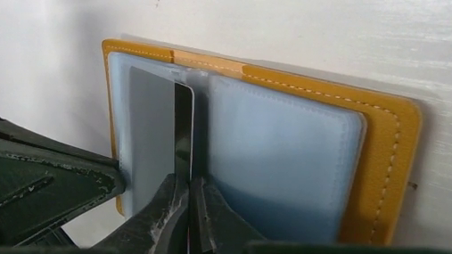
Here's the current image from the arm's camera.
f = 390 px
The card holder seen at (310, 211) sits 54 mm from the gripper's fingertips.
